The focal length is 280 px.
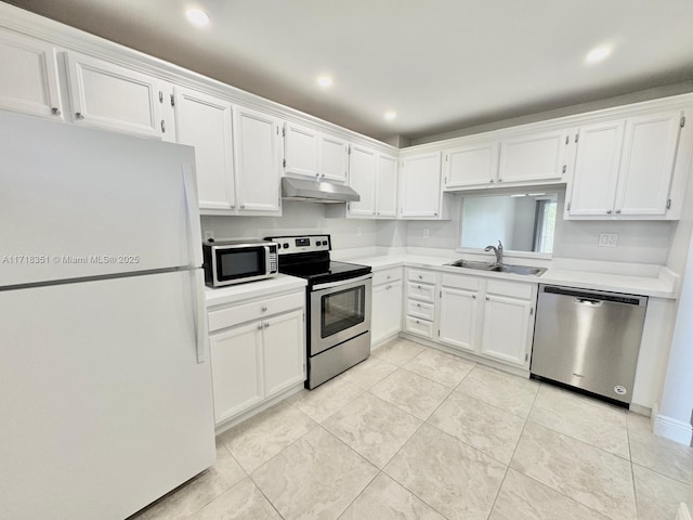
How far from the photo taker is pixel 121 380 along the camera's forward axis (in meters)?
1.19

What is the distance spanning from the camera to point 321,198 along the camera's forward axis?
252 centimetres

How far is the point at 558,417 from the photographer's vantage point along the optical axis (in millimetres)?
2045

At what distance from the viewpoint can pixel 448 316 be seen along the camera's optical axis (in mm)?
2949

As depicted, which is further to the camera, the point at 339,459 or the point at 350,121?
the point at 350,121

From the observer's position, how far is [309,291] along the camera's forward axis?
86.9 inches

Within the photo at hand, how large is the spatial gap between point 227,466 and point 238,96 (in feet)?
7.95

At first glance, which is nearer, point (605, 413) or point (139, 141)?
point (139, 141)

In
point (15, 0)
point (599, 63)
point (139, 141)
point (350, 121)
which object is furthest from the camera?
point (350, 121)

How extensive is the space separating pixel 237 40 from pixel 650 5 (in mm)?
2295

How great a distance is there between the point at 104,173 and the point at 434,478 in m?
2.17

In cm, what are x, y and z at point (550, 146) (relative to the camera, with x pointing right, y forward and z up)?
(187, 255, 104)

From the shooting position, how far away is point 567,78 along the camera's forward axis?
2191 mm

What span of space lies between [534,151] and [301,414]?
308 cm

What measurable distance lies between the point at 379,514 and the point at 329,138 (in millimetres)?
2798

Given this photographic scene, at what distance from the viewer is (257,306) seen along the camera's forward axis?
1.90m

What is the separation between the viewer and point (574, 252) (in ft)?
8.88

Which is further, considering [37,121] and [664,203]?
[664,203]

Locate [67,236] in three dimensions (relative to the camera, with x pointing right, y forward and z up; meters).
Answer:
(-1.03, 1.03, 0.09)

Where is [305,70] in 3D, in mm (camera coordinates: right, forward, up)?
(-312, 2141, 1451)

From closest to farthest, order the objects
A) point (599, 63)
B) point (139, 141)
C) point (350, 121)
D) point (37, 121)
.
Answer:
point (37, 121)
point (139, 141)
point (599, 63)
point (350, 121)

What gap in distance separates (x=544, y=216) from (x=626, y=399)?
169 centimetres

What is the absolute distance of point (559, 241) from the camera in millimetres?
2779
